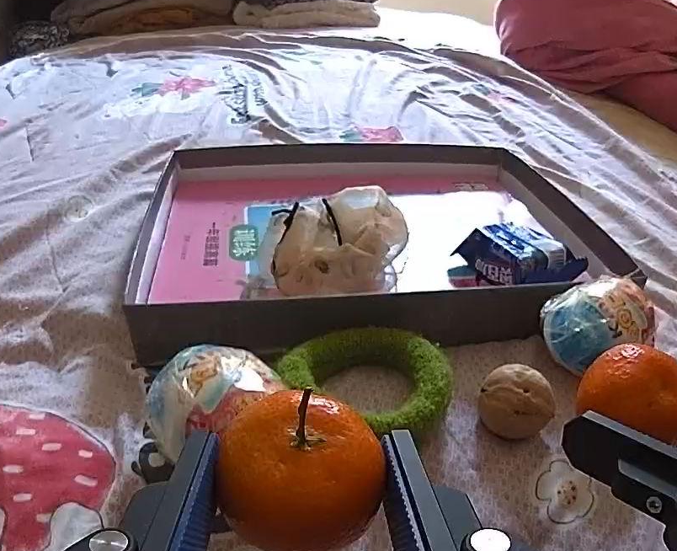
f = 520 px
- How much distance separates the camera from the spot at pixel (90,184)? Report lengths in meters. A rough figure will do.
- It's roughly 0.39 meters from the lens.
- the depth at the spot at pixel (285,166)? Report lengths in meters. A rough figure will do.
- About 0.44 meters from the camera.
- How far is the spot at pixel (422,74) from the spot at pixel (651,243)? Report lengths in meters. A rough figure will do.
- 0.49 meters
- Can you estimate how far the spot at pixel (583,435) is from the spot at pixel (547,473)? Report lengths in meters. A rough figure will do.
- Around 0.08 meters.
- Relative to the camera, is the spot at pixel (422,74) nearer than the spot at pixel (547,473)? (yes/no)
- No.
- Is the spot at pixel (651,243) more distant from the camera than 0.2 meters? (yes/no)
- Yes.
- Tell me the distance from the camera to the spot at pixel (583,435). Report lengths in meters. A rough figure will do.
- About 0.13 meters from the camera.
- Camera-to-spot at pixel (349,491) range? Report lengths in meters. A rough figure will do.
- It's about 0.10 meters away.
